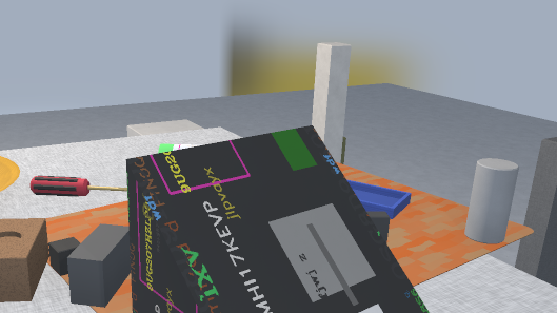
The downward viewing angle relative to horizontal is 16°.
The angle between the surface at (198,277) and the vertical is 49°.
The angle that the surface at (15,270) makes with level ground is 90°.
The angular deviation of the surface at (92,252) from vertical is 90°.
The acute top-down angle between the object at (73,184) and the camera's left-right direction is 0°.
